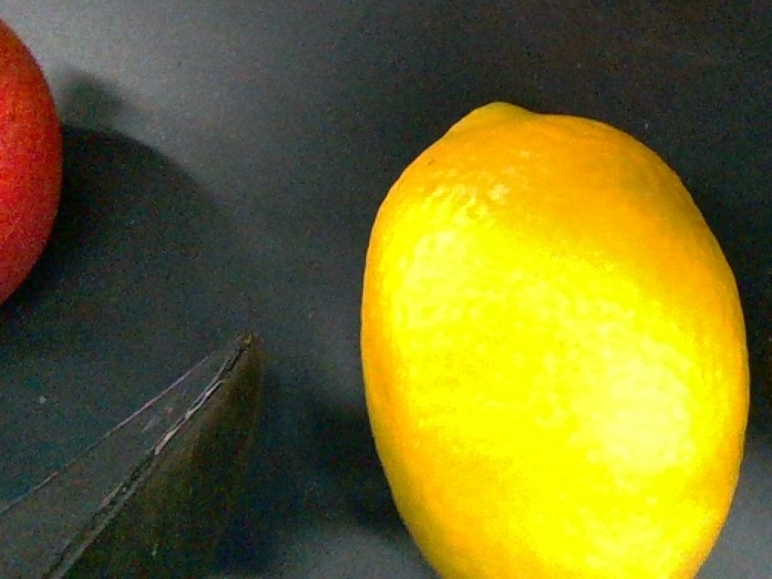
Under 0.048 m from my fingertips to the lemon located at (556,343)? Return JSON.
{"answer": true}

